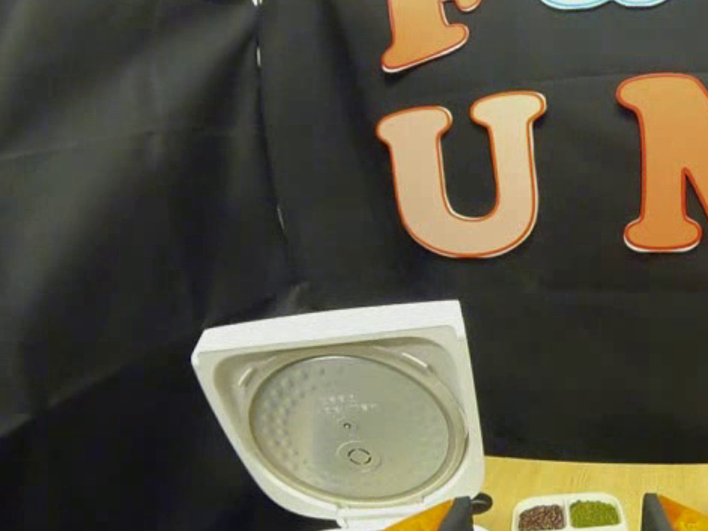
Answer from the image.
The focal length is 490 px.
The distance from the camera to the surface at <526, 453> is 33.9 in.
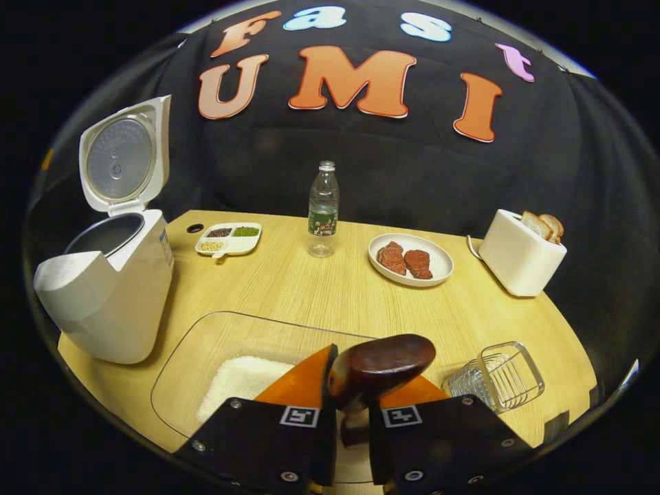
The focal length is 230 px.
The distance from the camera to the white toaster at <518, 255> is 14.5 in.
